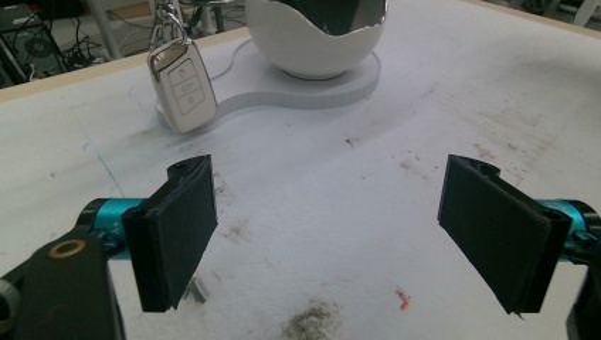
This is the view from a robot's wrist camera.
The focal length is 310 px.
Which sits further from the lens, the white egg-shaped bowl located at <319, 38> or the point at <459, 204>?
white egg-shaped bowl located at <319, 38>

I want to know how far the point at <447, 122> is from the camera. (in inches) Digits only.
11.5

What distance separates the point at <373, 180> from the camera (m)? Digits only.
0.233

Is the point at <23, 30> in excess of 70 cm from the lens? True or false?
true

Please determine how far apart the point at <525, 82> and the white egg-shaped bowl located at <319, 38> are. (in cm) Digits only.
26.9

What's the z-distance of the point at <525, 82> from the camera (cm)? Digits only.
35.7

